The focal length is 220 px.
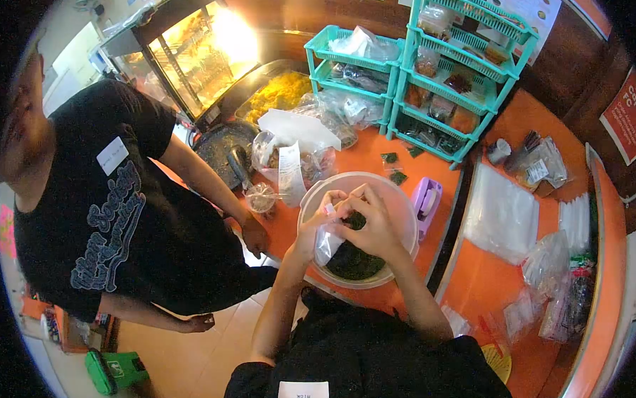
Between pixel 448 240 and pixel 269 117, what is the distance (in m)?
0.705

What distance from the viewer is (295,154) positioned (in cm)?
63.7

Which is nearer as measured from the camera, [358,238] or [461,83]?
[358,238]

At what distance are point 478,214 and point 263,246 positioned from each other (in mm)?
652

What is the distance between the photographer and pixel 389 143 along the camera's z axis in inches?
30.77

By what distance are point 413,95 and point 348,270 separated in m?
0.635

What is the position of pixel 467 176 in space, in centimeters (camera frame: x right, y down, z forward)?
(56.9, -9.0, 68.9)

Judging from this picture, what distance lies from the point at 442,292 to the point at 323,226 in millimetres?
407

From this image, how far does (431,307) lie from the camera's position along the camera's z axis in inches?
13.05

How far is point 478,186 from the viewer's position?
1.798 ft

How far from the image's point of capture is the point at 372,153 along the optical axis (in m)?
0.768

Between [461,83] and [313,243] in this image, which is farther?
[461,83]

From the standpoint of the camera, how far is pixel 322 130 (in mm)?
602

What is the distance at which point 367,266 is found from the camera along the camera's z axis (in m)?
0.580

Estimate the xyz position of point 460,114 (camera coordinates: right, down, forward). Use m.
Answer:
(0.460, -0.279, 0.560)

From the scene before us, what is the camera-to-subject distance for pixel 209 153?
81.2 centimetres

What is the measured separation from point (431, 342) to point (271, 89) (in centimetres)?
106.6

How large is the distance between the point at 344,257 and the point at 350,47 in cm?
65.9

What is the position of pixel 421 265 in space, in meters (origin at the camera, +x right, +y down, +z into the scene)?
(0.331, 0.212, 0.619)

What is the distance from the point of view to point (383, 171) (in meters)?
0.734
